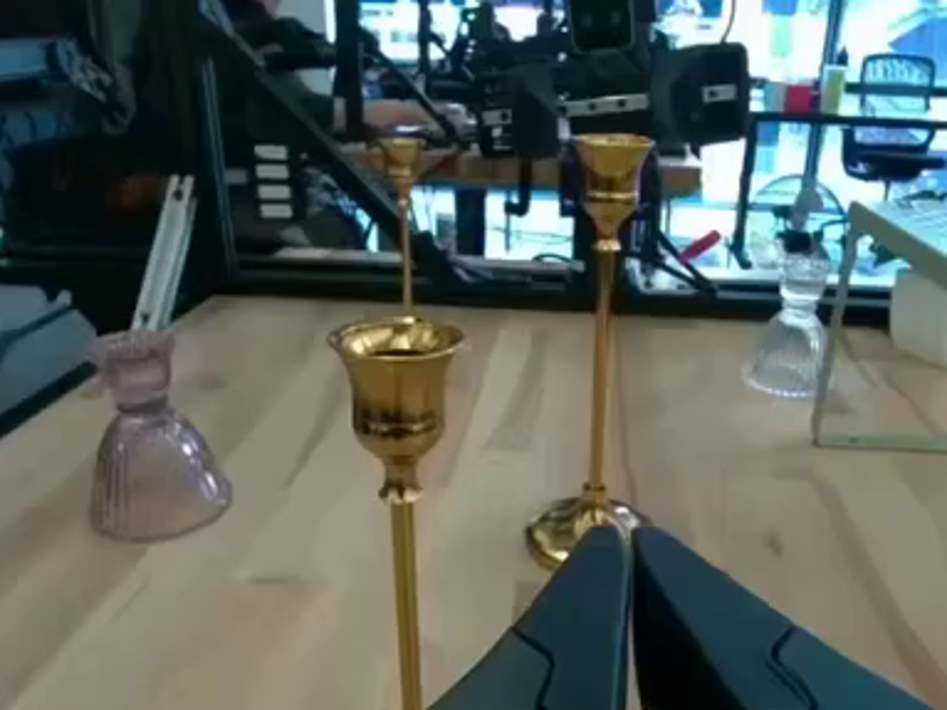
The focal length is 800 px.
**How far off is the gold candle stick holder at [611, 154] from whoever took this picture? Tell me briefly.**
Roughly 32.1 cm from the viewpoint.

**To center the gripper's aim on the gold candle stick holder at [611, 154], which vertical direction in the camera picture? Tell me briefly.**
Up from the camera's view.

